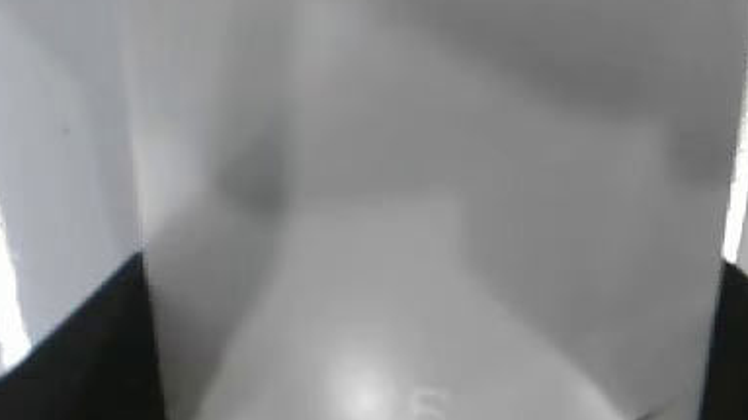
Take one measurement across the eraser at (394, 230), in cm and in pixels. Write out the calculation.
Actual span ≈ 6.1 cm
Edge pixels: (147, 230), (721, 230)
Span in the image = 721 - 147 = 574 px
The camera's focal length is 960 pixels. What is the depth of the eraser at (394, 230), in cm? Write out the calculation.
Distance from the camera = focal length × actual span / span in the image = 960 × 6.1 / 574 = 10.2 cm
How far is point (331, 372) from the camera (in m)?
0.103
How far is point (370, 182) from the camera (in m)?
0.096
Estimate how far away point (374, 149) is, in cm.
9.5
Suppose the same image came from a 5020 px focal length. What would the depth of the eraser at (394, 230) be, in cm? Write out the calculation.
Distance from the camera = focal length × actual span / span in the image = 5020 × 6.1 / 574 = 53.3 cm
